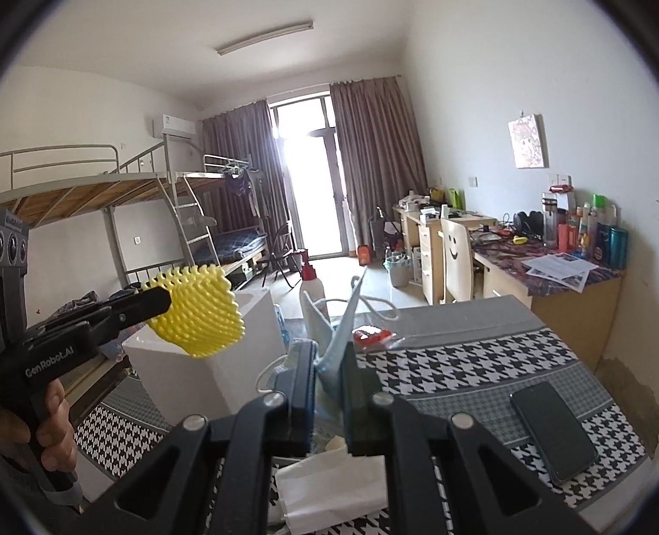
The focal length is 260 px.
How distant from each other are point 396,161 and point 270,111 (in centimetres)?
210.9

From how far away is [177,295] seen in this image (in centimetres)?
15.7

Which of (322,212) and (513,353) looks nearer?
(513,353)

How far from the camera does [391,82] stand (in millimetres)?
3173

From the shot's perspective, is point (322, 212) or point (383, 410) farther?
point (322, 212)

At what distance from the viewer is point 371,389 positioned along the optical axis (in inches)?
3.29

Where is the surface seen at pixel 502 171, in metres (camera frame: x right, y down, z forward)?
(1.187, -0.677, 1.429)

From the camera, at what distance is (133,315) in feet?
0.424

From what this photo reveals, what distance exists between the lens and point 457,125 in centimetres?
196.9

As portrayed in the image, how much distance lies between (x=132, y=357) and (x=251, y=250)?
129.40 inches

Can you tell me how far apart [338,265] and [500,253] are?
2.920 meters

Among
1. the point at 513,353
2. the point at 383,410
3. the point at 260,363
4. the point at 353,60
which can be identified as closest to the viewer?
the point at 383,410

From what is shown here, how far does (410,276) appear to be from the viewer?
2655mm

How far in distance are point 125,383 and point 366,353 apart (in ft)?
1.778

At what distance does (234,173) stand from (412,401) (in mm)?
3185

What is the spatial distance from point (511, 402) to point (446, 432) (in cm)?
31.7

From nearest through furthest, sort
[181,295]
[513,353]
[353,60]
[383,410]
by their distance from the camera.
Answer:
1. [383,410]
2. [181,295]
3. [513,353]
4. [353,60]

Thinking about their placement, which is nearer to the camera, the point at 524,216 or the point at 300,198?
the point at 524,216

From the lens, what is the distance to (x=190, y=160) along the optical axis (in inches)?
137.18

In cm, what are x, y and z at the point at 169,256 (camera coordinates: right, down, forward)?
(-207.1, -16.6, 295.0)

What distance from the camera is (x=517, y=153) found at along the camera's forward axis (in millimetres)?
1174

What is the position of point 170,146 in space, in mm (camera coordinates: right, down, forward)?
(-2266, -1767, 2958)

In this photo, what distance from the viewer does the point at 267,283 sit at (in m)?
3.406
